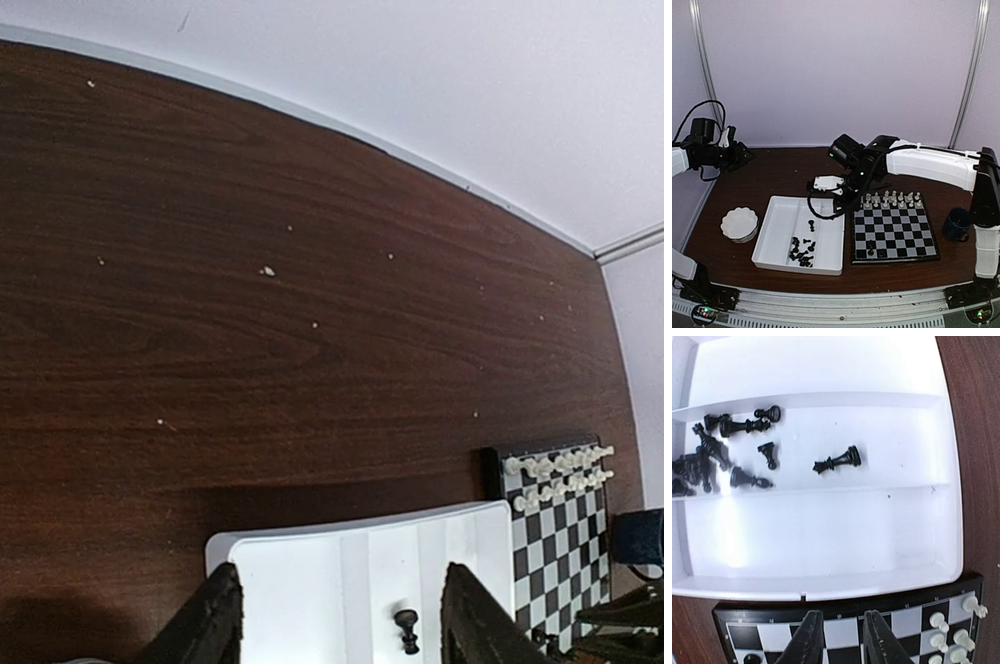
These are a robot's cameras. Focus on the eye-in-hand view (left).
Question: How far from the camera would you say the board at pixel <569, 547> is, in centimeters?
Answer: 47.0

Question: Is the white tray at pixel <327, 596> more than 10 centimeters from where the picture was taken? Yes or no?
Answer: Yes.

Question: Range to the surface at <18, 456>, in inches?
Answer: 8.5

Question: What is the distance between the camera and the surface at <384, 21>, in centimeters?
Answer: 35.0

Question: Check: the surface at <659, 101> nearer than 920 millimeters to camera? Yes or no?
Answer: Yes.

